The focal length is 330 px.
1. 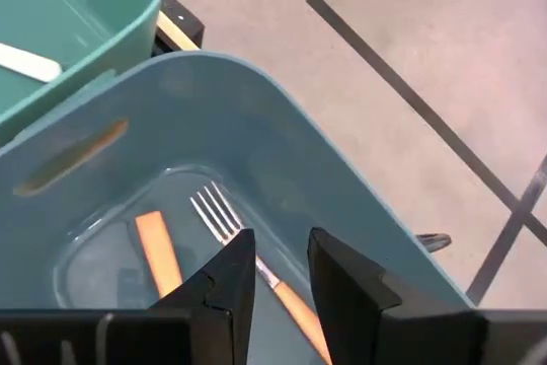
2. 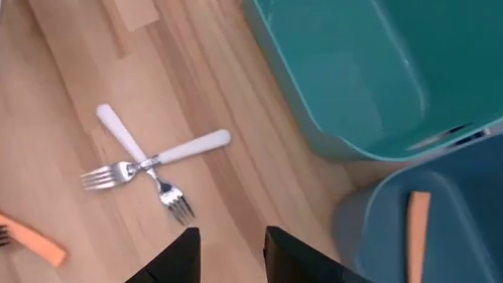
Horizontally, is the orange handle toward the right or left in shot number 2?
left
